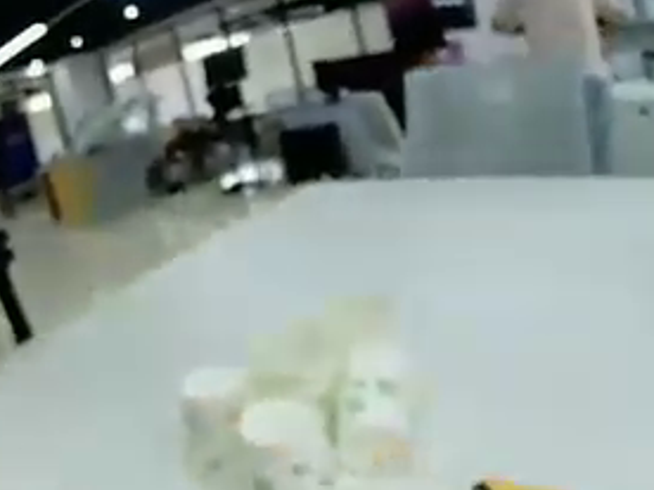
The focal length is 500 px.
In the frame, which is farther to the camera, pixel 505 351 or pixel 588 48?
pixel 588 48

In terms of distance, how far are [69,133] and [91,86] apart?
0.59 meters

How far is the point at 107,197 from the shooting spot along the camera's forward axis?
479.9 centimetres

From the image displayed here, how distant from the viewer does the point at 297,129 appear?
15.437ft

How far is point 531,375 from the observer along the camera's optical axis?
0.42 meters

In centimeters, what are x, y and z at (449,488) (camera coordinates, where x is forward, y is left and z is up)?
(31.9, -9.4, -16.7)

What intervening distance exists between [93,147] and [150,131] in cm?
62.2

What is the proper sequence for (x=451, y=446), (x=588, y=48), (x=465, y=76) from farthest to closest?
1. (x=588, y=48)
2. (x=465, y=76)
3. (x=451, y=446)

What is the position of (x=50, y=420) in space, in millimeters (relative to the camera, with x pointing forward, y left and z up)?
(445, 281, -186)

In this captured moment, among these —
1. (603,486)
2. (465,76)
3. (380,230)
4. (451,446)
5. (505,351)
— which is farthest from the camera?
(465,76)

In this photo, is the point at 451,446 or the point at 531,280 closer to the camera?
the point at 451,446

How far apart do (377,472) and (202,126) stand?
5.13 m

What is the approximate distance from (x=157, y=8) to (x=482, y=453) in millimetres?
5685

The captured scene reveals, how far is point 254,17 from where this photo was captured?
5233 mm

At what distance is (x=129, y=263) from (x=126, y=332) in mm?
3173

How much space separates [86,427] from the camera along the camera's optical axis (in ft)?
1.41

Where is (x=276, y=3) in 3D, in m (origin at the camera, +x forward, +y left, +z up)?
(5.228, 0.447, 2.728)

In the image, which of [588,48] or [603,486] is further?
[588,48]

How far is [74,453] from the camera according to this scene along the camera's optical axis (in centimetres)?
39.3

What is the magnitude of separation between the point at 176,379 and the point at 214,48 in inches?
210.91

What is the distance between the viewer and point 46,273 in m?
3.62

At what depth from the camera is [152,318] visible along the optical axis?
666mm

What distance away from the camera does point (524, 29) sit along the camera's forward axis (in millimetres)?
2080
